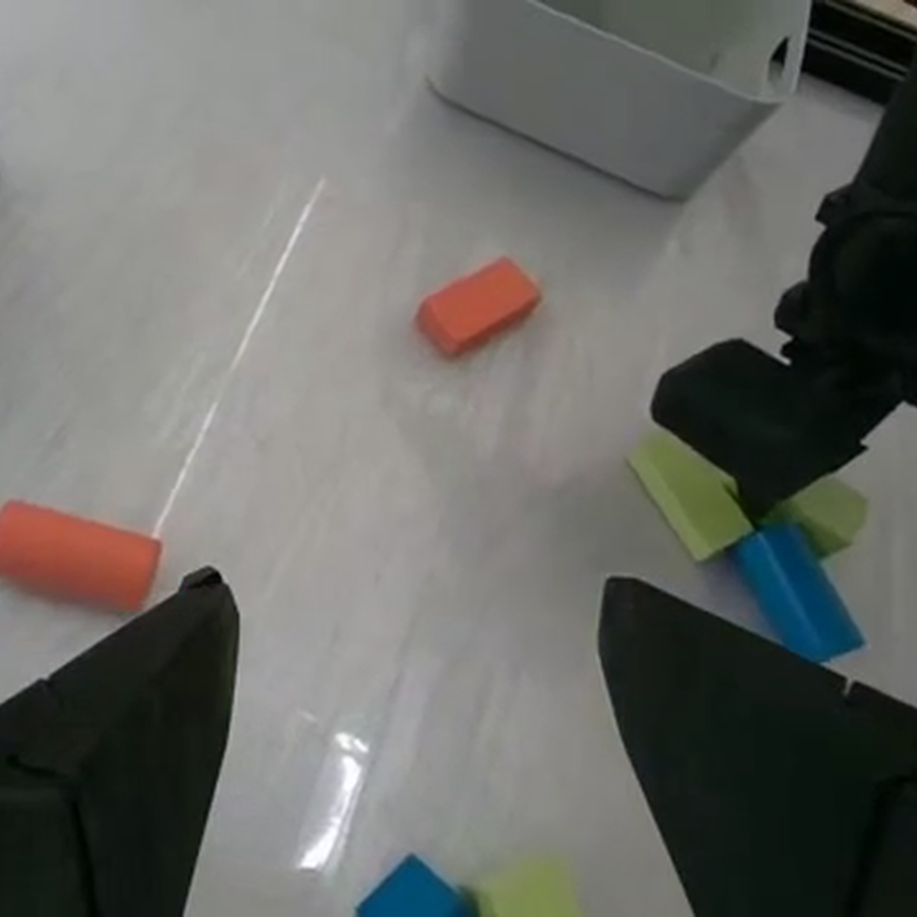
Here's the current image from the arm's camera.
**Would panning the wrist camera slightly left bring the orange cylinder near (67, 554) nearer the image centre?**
Yes

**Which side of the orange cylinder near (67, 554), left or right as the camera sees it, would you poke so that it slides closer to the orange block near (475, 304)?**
Left

